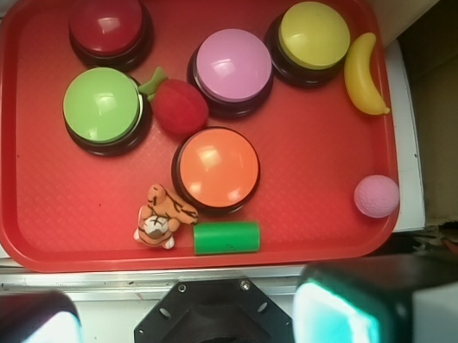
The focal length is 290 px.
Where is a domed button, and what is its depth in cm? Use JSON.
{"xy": [231, 66], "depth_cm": 26.9}
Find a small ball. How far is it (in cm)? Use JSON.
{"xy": [377, 195], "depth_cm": 26.6}
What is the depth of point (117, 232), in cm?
29.2
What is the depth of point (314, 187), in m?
0.297
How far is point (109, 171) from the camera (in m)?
0.294
